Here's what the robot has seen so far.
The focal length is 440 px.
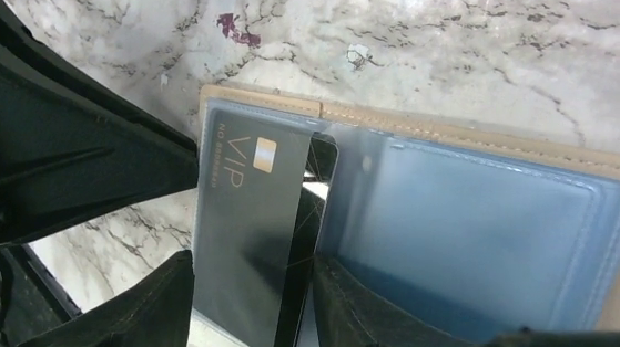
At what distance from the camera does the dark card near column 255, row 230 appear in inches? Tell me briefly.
The depth is 6.3 inches.
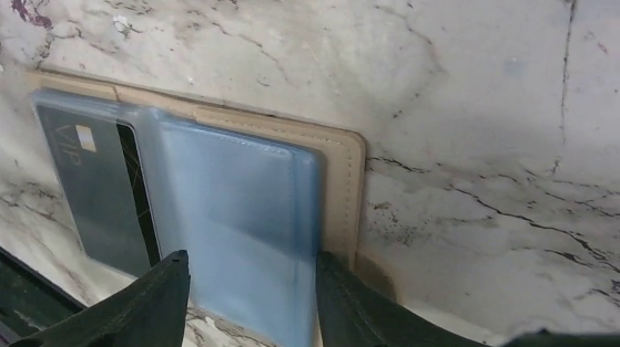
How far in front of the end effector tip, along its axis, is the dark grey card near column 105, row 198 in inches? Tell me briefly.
1.8 inches along the approach axis.
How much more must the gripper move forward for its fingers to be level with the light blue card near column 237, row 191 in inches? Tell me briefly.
Roughly 0.8 inches ahead of the tips.
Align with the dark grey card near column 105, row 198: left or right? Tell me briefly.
The answer is left.
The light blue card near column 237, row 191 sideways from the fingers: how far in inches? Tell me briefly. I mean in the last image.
Should be 0.2 inches to the left.
